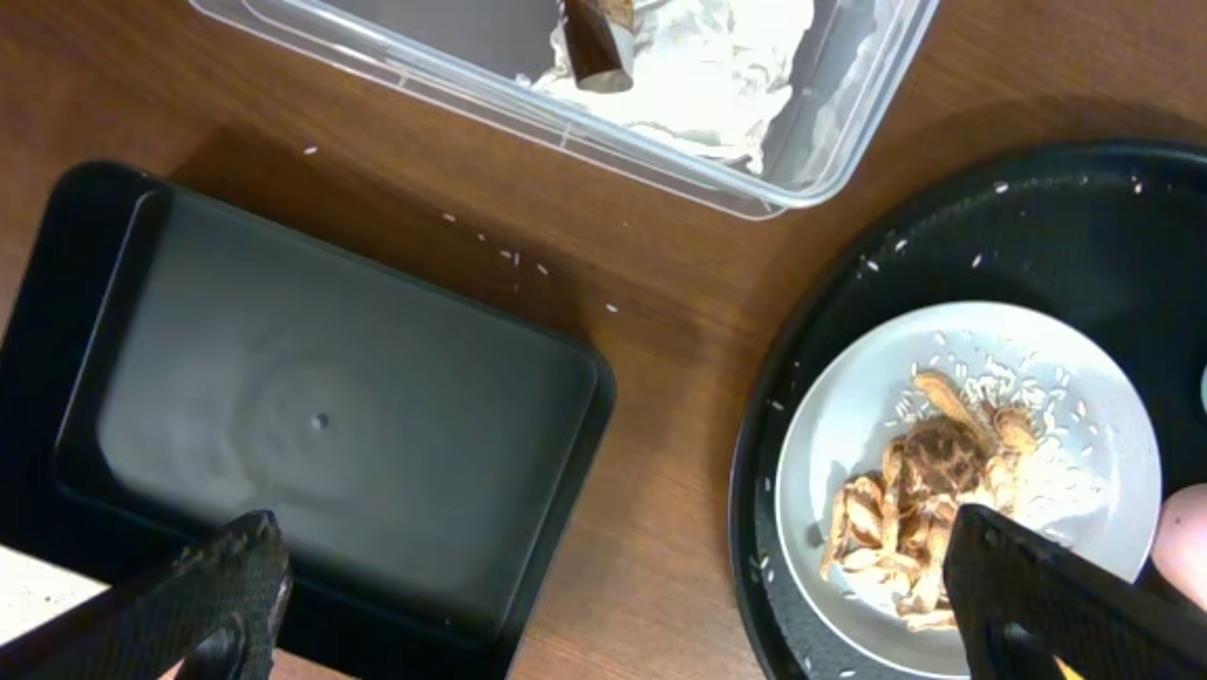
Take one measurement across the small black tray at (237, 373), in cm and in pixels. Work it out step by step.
Actual span: about 27.8 cm
Edge pixels: (6, 333), (558, 542)
Span in pixels = sqrt((558 - 6)^2 + (542 - 333)^2) = 590 px
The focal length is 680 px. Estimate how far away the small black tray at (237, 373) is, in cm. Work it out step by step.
Depth = focal length * actual span / span in pixels = 680 * 27.8 / 590 = 32.0 cm
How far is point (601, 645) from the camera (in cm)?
35.8
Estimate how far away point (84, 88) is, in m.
0.344
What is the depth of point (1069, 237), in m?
0.341
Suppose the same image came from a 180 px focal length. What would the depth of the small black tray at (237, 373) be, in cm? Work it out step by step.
Depth = focal length * actual span / span in pixels = 180 * 27.8 / 590 = 8.5 cm
